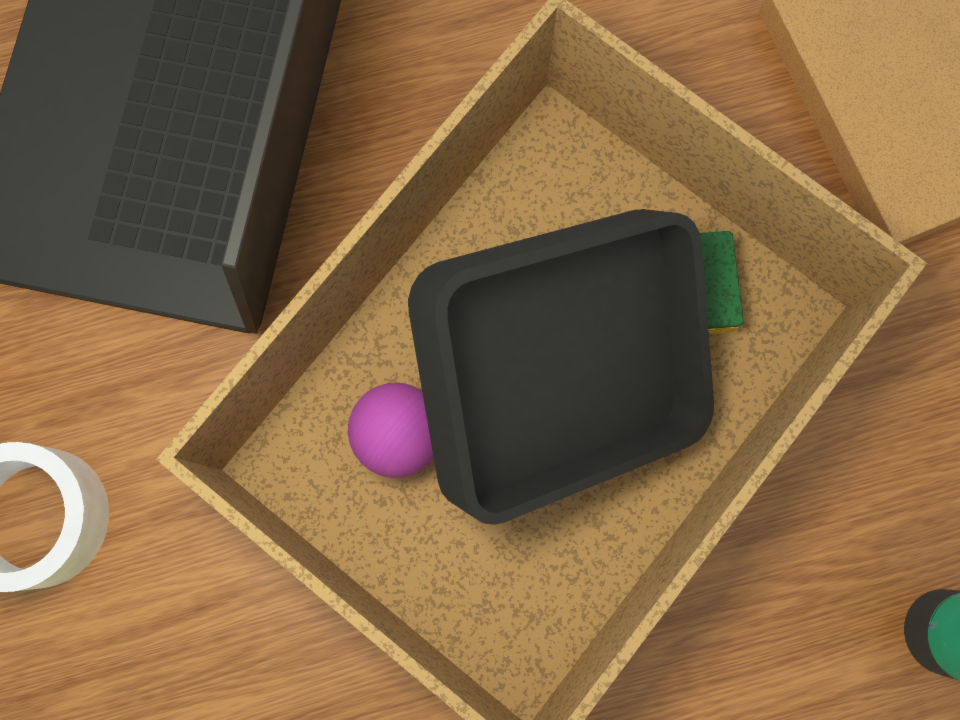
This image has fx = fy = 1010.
(1) Is distance camera to the laptop located at (x=157, y=150) smaller than 140 centimeters? Return a boolean.
Solution: true
(2) Is distance camera to the tray located at (x=563, y=360) smaller than 50 centimeters? Return a boolean.
Solution: false
(3) Is distance camera to the ball located at (x=391, y=430) smaller than 140 centimeters? Return a boolean.
Solution: true
(4) Is distance camera to the spot at pixel (x=787, y=349) smaller than 38 centimeters? Return a boolean.
Solution: false
(5) Is distance camera to the spot at pixel (x=203, y=387) smaller than 39 centimeters? Return a boolean.
Solution: false
(6) Is distance camera to the spot at pixel (x=913, y=570) smaller than 100 centimeters? Return a boolean.
Solution: true
